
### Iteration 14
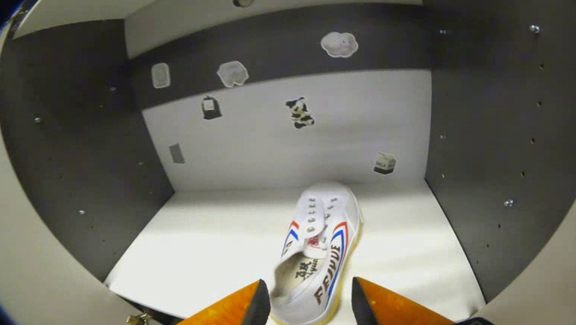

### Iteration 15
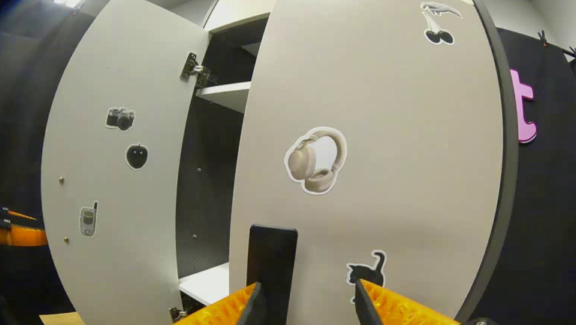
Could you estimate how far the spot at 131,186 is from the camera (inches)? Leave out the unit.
13.2
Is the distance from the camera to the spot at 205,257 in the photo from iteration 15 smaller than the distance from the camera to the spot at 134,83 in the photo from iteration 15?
no
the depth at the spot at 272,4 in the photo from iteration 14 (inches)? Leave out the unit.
10.6
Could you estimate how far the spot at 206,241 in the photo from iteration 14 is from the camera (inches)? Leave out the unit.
12.9
